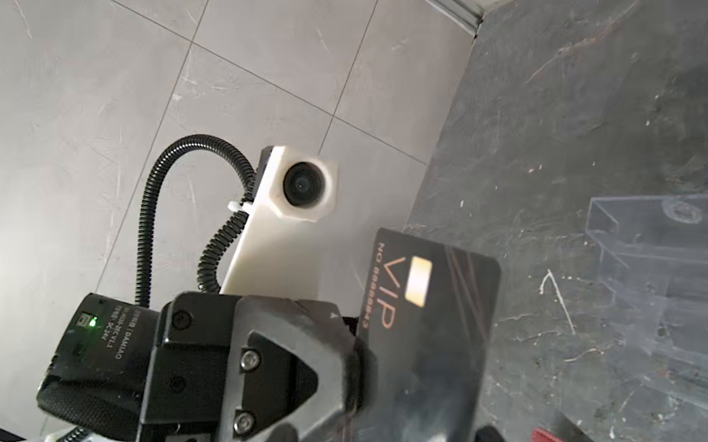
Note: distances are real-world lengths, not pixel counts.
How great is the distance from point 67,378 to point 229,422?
0.353 ft

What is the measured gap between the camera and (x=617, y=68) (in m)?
0.41

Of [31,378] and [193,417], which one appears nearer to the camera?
[193,417]

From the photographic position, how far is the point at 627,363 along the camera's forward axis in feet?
1.01

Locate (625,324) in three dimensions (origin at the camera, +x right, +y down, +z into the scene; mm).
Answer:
(221, 78, 320)

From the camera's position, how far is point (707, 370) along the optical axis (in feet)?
0.85

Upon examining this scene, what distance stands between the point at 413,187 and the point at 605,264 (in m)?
0.49

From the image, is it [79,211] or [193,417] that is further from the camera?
[79,211]

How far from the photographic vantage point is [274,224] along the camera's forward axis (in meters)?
0.20

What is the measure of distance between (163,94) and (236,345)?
60.6cm

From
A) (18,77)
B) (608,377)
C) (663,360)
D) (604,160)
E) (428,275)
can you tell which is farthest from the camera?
(18,77)

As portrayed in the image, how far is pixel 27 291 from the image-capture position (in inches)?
26.23

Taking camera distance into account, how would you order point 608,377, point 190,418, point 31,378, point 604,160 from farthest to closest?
point 31,378 > point 604,160 > point 608,377 > point 190,418

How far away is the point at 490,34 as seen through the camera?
674mm

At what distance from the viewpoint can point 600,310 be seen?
34.2 centimetres

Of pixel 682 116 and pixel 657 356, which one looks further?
pixel 682 116

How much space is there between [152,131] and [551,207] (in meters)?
0.60

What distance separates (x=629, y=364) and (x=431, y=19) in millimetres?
665

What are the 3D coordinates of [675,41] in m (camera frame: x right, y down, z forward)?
(0.298, -0.156, 0.354)

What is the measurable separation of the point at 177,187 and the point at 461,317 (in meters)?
0.68

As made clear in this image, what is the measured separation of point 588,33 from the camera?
0.46m

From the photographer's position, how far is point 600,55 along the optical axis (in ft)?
1.42

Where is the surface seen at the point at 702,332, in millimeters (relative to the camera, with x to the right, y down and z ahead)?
(242, 72, 269)
